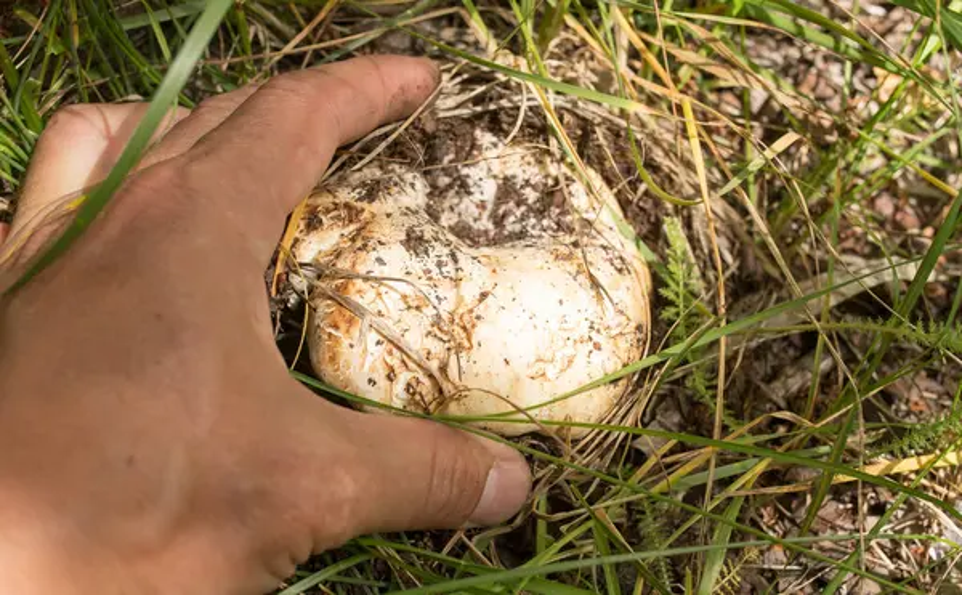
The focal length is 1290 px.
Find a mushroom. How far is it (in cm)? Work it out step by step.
Location: (472, 294)
Endpoints: (295, 259), (648, 326)
Span in pixels = √((648 − 295)² + (326 − 259)²) = 359 px
Actual span ≈ 9.0 cm
Distance = focal length × actual span / span in pixels = 1290 × 9.0 / 359 = 32.3 cm
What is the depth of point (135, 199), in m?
0.285
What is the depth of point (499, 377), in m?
0.319
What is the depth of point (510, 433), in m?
0.330
